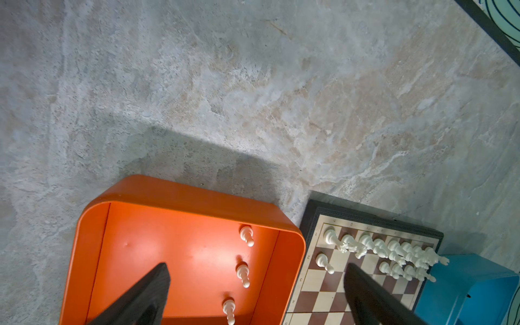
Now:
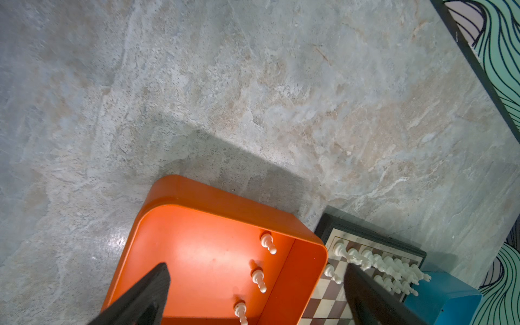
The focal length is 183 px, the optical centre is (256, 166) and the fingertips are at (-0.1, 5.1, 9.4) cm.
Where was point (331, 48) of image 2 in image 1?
[288, 20]
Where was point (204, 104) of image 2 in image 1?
[154, 99]
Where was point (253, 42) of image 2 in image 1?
[197, 28]
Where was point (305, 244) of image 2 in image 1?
[290, 235]
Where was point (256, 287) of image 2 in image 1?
[241, 283]
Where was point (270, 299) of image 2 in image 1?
[261, 294]
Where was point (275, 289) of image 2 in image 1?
[265, 283]
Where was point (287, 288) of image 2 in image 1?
[277, 282]
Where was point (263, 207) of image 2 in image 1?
[238, 199]
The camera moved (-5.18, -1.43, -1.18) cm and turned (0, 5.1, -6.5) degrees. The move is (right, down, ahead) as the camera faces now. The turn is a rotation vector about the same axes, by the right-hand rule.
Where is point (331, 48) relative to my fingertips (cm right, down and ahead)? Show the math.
In image 1: (288, 20)
Lens distortion: small
Corrected for the turn = (288, 20) rotated by (0, -5.1, 6.5) degrees = (287, 26)
Shift in x = 287 - 331 = -44 px
Pixels from centre = 287 - 256 = 31 px
Depth = (focal length * move right - pixels from centre * move ahead) / shift = (183 * (-5.18) - 31 * (-1.18)) / (-44) = (-947.94 - (-36.58)) / (-44) = -911.36 / (-44) = 20.7 cm
Right of the camera: about 8.5 cm
Down from the camera: about -12.6 cm
From the fingertips = (right, down, depth) - fingertips = (8.5, -12.6, 20.7) - (-0.1, 5.1, 9.4) = (8.6, -17.7, 11.3) cm
If I closed now, would that point be between the fingertips? no
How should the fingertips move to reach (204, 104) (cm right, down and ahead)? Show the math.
In image 1: (154, 99)
Lens distortion: small
Corrected for the turn = (154, 99) rotated by (0, -5.1, 6.5) degrees = (140, 83)
Shift in x = 140 - 204 = -64 px
Pixels from centre = 140 - 256 = -116 px
Depth = (focal length * move right - pixels from centre * move ahead) / shift = (183 * (-5.18) - (-116) * (-1.18)) / (-64) = (-947.94 - 136.88) / (-64) = -1084.82 / (-64) = 17.0 cm
Right of the camera: about -4.9 cm
Down from the camera: about -5.4 cm
From the fingertips = (right, down, depth) - fingertips = (-4.9, -5.4, 17.0) - (-0.1, 5.1, 9.4) = (-4.8, -10.5, 7.6) cm
If I closed now, would that point be between the fingertips? no
